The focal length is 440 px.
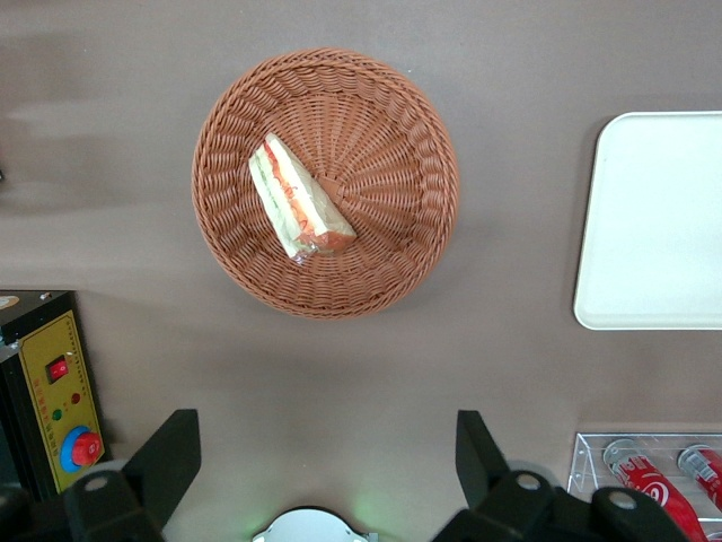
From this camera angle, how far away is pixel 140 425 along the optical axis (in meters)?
0.645

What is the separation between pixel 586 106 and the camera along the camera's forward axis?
0.494m

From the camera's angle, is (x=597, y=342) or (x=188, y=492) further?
(x=188, y=492)

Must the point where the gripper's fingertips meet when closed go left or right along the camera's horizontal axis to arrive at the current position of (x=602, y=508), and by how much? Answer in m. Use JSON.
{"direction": "right", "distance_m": 0.063}

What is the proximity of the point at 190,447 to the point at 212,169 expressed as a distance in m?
0.398

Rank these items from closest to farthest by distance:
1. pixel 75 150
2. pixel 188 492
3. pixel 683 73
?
pixel 683 73, pixel 75 150, pixel 188 492

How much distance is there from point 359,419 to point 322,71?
45.6 centimetres

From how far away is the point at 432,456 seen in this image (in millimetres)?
647

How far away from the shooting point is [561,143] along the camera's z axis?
1.665 feet

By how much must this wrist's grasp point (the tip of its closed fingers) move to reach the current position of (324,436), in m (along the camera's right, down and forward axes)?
(-0.046, 0.182, 0.478)

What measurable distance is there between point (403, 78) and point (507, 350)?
1.212ft

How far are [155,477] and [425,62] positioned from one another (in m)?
0.488

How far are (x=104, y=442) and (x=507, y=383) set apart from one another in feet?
1.970

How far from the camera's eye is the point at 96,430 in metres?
0.613

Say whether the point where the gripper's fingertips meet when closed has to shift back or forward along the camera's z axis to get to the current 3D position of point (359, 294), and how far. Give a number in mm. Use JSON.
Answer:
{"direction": "forward", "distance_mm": 365}

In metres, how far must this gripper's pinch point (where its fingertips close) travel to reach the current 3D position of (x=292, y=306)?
0.362

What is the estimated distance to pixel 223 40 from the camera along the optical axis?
0.485m

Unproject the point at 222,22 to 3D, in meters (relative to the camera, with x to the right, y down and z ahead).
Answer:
(-0.156, -0.281, 0.479)

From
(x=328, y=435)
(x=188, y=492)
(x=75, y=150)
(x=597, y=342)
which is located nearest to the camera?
(x=75, y=150)

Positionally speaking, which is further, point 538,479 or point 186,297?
point 186,297

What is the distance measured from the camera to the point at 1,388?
1.513 feet

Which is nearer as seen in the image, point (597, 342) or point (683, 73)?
point (683, 73)

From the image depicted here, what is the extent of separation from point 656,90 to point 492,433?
1.570ft

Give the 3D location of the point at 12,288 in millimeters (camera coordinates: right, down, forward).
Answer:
(-470, 15, 582)

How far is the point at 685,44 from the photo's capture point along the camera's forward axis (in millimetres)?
472

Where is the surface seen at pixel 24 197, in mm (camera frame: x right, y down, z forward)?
(-426, -100, 545)

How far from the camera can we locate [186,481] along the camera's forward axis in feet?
0.459
